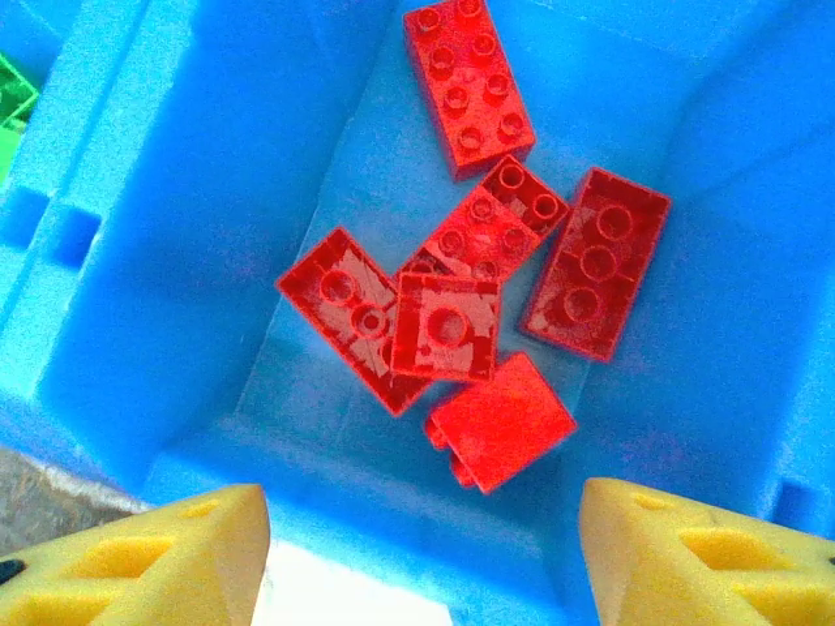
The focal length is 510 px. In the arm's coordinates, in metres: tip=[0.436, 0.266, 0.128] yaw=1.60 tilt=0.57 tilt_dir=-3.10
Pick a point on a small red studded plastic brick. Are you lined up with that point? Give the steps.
Small red studded plastic brick: pixel (476, 107)
Where the gripper would land: (425, 438)
Gap right in the image ~ 0.023 m
Gap up in the image ~ 0.125 m
Image right, in the arm's axes = (cos(yaw), sin(yaw)) = (cos(1.60), sin(1.60)) = (-0.029, 1.000)
Image up, in the arm's axes = (-sin(yaw), cos(yaw)) = (-1.000, -0.029)
Move = gap right * image right + gap up * image up = 0.023 * (-0.029, 1.000) + 0.125 * (-1.000, -0.029) = (-0.126, 0.019) m
New position = tip + move = (0.436, 0.266) + (-0.126, 0.019) = (0.310, 0.285) m
Length of the move = sqrt((-0.126)**2 + 0.019**2) = 0.127 m
Lined up (within 0.02 m)? 0.127 >= 0.02, so no
